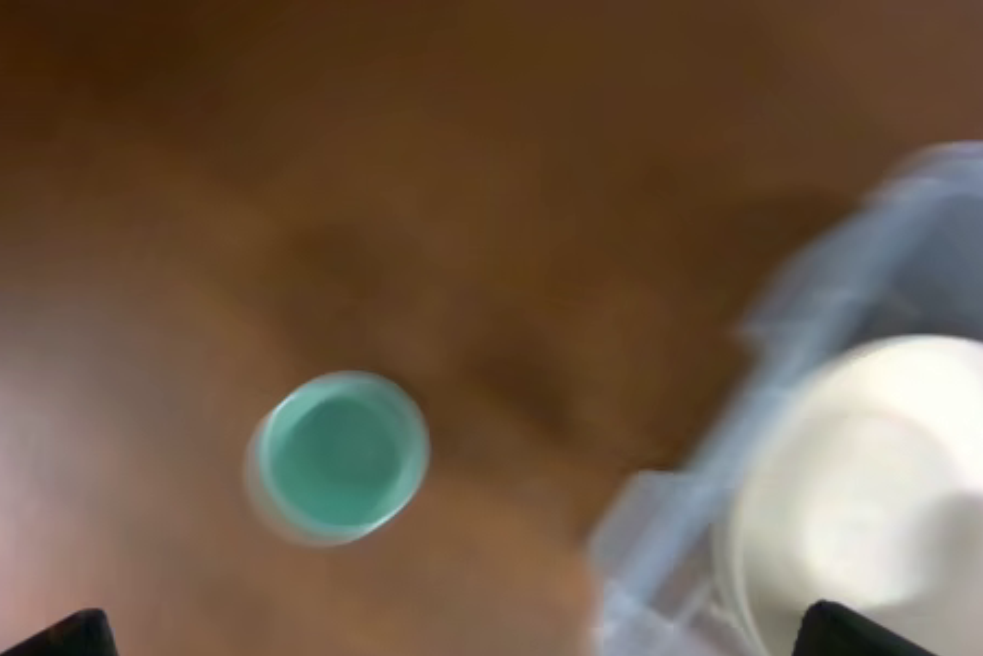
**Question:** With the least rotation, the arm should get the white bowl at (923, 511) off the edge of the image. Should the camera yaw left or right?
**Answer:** left

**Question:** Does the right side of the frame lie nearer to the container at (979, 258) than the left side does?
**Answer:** yes

